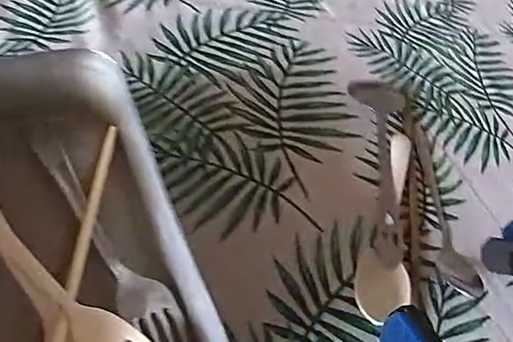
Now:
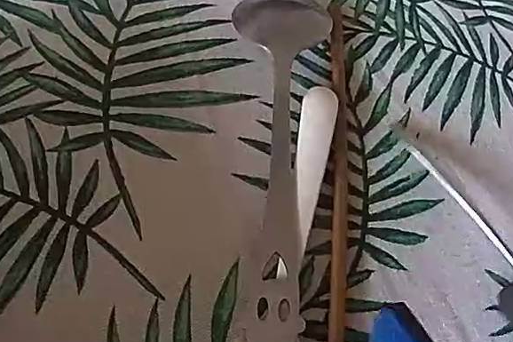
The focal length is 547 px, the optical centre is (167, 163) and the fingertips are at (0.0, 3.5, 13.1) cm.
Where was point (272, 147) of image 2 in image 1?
[376, 162]
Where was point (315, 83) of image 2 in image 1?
[395, 133]
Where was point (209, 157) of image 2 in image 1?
[340, 164]
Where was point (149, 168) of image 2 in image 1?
[308, 166]
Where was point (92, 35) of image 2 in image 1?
[265, 91]
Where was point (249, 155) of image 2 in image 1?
[362, 165]
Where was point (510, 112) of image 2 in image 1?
[505, 160]
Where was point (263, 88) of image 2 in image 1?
[367, 132]
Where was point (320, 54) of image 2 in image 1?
[395, 118]
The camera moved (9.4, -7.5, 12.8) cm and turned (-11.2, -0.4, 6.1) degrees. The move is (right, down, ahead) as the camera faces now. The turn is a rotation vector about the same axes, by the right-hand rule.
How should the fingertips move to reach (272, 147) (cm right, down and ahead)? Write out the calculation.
Match in image 1: (376, 162)
Lens distortion: large, but it has little effect on this depth
Corrected for the turn = (376, 162) rotated by (11.2, 0.4, -6.1) degrees = (378, 30)
Parallax in y = 30 - 147 = -117 px
Pixels from centre = 30 - 163 = -133 px
Depth = (focal length × move down - pixels from centre × move ahead) / parallax = (547 × (-7.5) - (-133) × 12.8) / (-117) = (-4102.5 - (-1702.4)) / (-117) = -2400.1 / (-117) = 20.5 cm
Right of the camera = (x - centre x) × depth / focal length = (272 - 167) × 20.5 / 547 = 3.9 cm
Down from the camera = (y - centre y) × depth / focal length = (147 - 163) × 20.5 / 547 = -0.6 cm
From the fingertips = (right, down, depth) - fingertips = (3.9, -0.6, 20.5) - (0.0, 3.5, 13.1) = (3.9, -4.1, 7.4) cm
Between the fingers? no
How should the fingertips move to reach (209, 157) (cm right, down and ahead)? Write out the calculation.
Match in image 1: (340, 164)
Lens distortion: too large to triangulate
Depth by eye ≈ 20.1 cm
Right of the camera = (x - centre x) × depth / focal length = (209 - 167) × 20.1 / 547 = 1.5 cm
Down from the camera = (y - centre y) × depth / focal length = (157 - 163) × 20.1 / 547 = -0.2 cm
From the fingertips = (right, down, depth) - fingertips = (1.5, -0.2, 20.1) - (0.0, 3.5, 13.1) = (1.5, -3.7, 7.0) cm
Between the fingers? no
